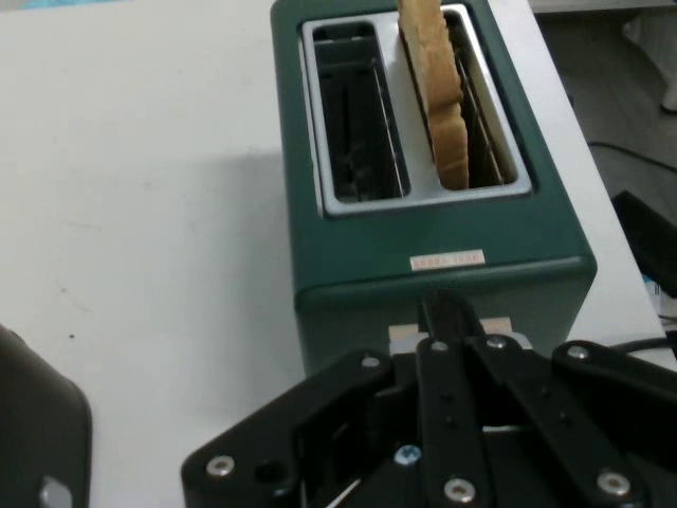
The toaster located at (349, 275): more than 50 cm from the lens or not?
No
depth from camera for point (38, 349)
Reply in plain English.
The depth is 43.1 cm.
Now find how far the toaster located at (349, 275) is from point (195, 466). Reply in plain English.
Around 15.6 cm.
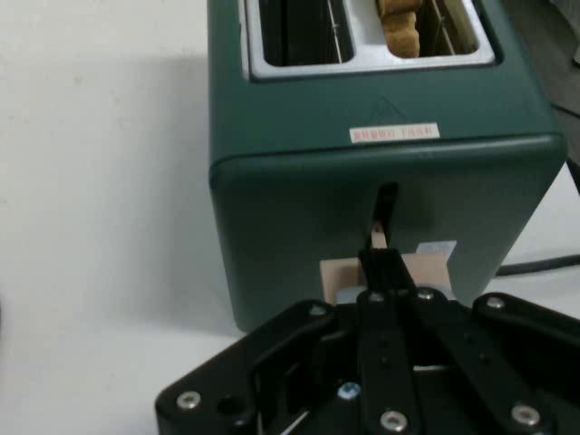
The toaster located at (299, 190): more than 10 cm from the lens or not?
Yes
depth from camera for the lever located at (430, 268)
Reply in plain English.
The depth is 19.7 cm.
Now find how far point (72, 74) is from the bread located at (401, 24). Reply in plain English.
Around 30.6 cm.
